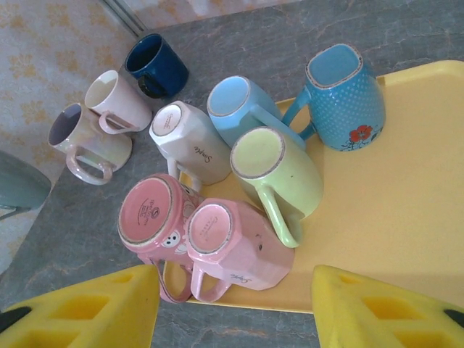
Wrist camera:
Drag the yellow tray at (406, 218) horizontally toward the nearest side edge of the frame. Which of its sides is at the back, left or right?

Left.

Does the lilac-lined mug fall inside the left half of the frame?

Yes.

